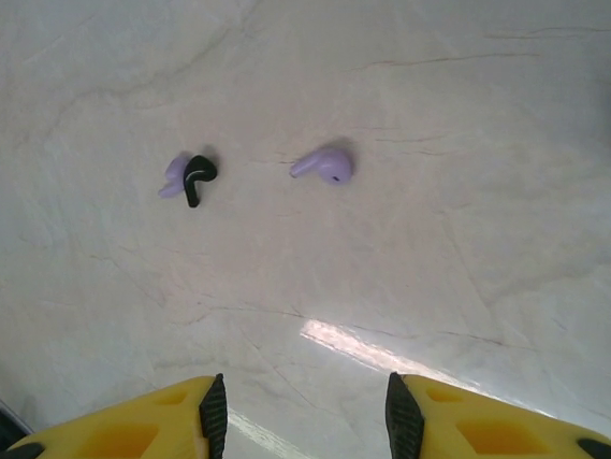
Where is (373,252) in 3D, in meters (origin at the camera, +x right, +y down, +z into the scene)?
(0.031, 0.010, 0.195)

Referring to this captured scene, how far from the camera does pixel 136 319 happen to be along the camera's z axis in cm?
30.1

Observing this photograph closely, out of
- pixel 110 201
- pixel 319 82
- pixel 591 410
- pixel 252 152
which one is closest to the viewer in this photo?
pixel 591 410

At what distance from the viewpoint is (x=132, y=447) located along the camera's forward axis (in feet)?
0.226

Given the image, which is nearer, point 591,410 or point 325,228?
point 591,410

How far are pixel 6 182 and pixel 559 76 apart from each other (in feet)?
1.399

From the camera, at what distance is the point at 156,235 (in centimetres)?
27.5

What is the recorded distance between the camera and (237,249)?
23.9 centimetres

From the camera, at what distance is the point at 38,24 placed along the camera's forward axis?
0.312 m

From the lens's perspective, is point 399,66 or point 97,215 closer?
point 399,66

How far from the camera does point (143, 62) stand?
25.8 centimetres

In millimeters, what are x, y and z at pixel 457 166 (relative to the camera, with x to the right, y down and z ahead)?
(61, -25, 170)

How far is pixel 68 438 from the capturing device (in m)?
0.063

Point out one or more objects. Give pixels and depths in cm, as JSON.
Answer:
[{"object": "lilac earbud", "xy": [174, 176], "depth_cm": 24.4}, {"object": "table", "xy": [476, 247], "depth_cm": 17.1}]

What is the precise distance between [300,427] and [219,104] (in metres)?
0.184

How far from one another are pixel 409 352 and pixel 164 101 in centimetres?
19.7

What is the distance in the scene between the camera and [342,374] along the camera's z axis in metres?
0.214

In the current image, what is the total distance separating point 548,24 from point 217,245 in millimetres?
187
